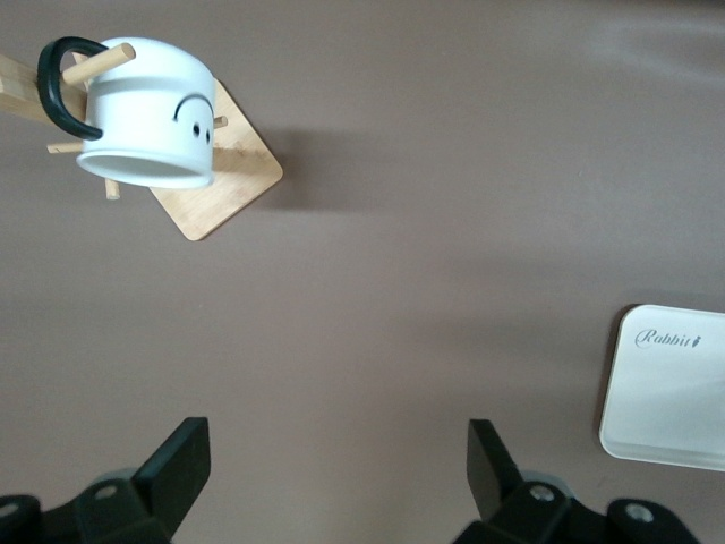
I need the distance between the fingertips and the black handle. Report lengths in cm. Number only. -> 27.6
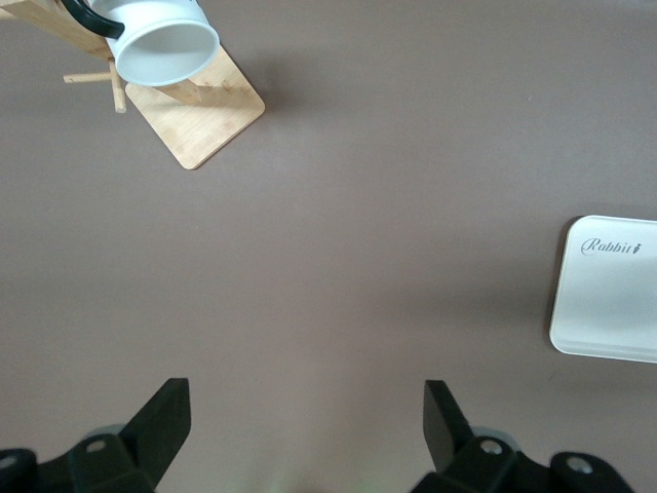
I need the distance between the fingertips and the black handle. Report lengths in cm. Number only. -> 31.4
